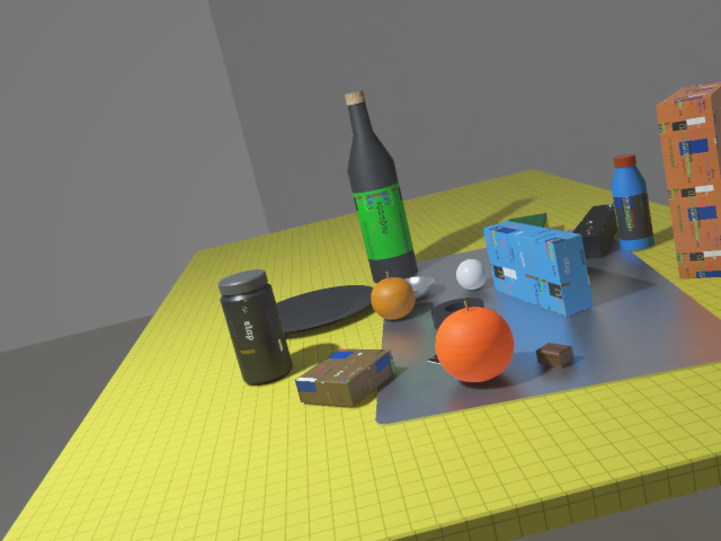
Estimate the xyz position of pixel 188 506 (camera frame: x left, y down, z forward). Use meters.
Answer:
(0.148, 0.203, 0.648)

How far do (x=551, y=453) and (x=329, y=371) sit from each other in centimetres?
27.9

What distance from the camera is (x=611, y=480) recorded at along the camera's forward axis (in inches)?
21.29

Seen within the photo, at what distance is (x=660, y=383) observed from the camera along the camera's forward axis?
66.5 cm

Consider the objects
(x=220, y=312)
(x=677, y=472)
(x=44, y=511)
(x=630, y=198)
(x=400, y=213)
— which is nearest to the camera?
(x=677, y=472)

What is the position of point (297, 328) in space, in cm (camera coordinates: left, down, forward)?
(8.7, 8.0, 104.3)

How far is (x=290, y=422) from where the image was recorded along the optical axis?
0.771 metres

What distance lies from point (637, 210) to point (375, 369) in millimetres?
484

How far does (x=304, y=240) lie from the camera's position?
5.785 ft

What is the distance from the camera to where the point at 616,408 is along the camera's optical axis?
2.099 ft

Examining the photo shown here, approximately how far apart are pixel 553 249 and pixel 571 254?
0.024 m

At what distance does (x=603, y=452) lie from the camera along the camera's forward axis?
0.578m

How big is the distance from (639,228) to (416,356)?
0.411 m

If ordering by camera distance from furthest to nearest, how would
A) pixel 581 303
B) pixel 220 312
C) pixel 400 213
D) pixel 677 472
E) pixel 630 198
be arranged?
pixel 220 312, pixel 400 213, pixel 630 198, pixel 581 303, pixel 677 472

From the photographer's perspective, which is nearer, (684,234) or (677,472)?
(677,472)

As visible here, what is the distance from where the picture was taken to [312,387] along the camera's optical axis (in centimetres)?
78.9

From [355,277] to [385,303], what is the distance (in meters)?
0.318

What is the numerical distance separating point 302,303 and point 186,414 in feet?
1.178

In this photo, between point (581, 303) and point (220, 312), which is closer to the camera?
point (581, 303)

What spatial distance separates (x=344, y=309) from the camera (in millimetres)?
1111

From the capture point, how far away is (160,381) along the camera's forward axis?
997 mm

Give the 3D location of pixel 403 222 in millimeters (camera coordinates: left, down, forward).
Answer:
(-69, -76, 1197)
